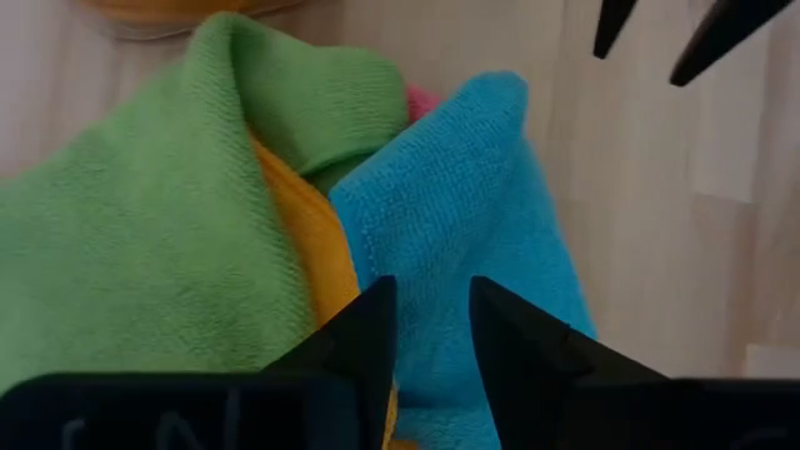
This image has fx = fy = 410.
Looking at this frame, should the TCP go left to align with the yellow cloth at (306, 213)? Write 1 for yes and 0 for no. 1
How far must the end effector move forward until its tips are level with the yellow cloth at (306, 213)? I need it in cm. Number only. 2.6
